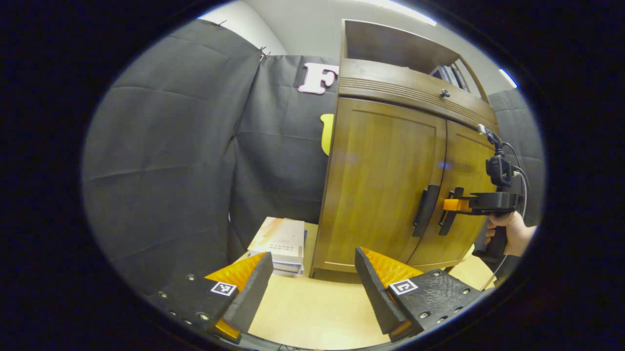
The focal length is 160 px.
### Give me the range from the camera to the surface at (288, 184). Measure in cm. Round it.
28 centimeters

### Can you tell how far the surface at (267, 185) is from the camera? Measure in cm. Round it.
28 centimeters

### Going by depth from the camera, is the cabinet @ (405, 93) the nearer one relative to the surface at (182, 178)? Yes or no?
Yes

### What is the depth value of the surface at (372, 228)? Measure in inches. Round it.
4 inches

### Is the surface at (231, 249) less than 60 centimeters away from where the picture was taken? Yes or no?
Yes

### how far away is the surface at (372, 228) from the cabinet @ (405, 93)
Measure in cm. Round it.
12 centimeters

